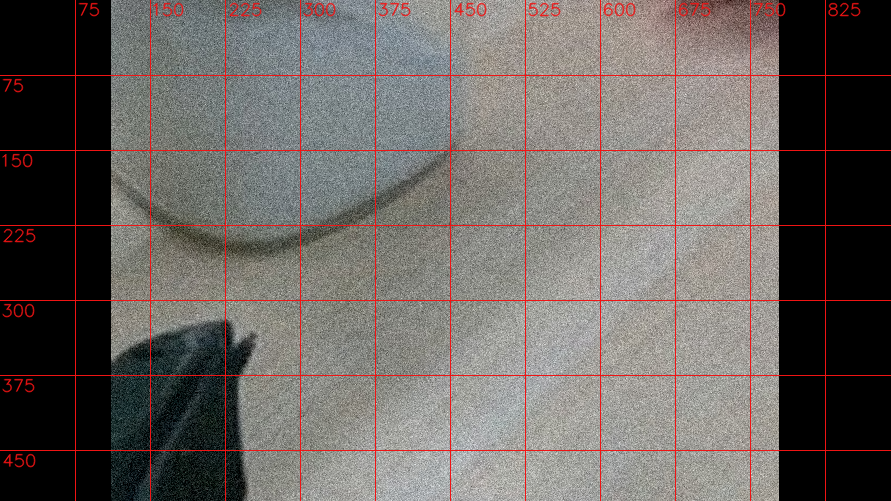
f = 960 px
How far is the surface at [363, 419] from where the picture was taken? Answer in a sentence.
The camera sees the surface at [363, 419] at a depth of 6.4 in.
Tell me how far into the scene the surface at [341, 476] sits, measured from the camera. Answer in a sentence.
From where the picture was taken, the surface at [341, 476] is about 6.1 in away.
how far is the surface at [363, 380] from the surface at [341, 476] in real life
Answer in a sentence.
A straight line from the surface at [341, 476] to the surface at [363, 380] would be 0.8 in long.
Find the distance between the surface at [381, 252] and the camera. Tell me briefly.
The depth at the surface at [381, 252] is 7.6 in.
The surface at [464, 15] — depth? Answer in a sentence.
In camera coordinates, the surface at [464, 15] has a depth of 7.5 in.
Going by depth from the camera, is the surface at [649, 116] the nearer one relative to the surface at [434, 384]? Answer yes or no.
no
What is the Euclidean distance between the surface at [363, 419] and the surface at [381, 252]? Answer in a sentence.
From the surface at [363, 419] to the surface at [381, 252] it is 1.6 in.
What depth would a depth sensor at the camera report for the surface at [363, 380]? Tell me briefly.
The depth at the surface at [363, 380] is 6.6 in.
